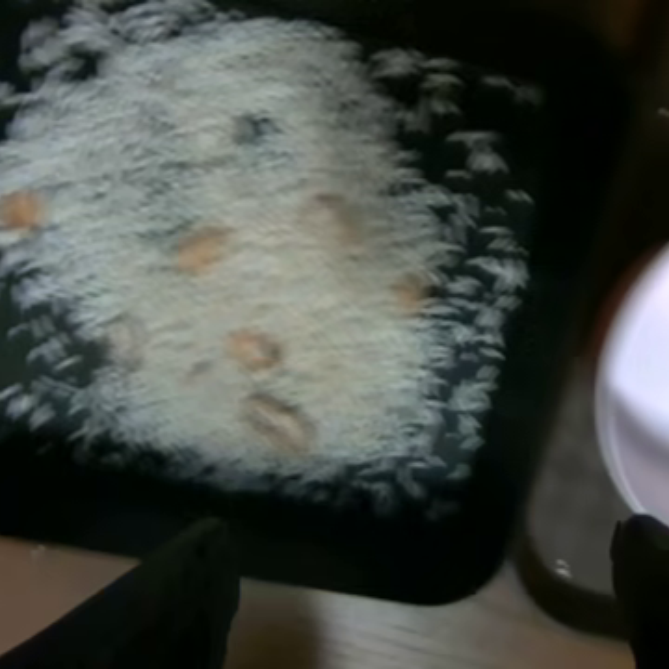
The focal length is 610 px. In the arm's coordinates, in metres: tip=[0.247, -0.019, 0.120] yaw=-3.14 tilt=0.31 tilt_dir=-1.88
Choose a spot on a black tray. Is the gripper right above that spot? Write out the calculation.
Black tray: at (13, 485)
Where the gripper would land: (384, 374)
Error right in the image ≈ -0.126 m
Error up in the image ≈ -0.036 m
Image right, in the arm's axes = (cos(yaw), sin(yaw)) = (cos(-3.14), sin(-3.14)) = (-1.000, -0.002)
Image up, in the arm's axes = (-sin(yaw), cos(yaw)) = (0.002, -1.000)
Move = error right × image right + error up × image up = -0.126 × (-1.000, -0.002) + (-0.036) × (0.002, -1.000) = (0.126, 0.036) m
Goal = tip + move = (0.247, -0.019) + (0.126, 0.036) = (0.373, 0.017) m
Length of the move = √(0.126² + 0.036²) = 0.131 m
Lined up (within 0.02 m)? 0.131 ≥ 0.02, so no
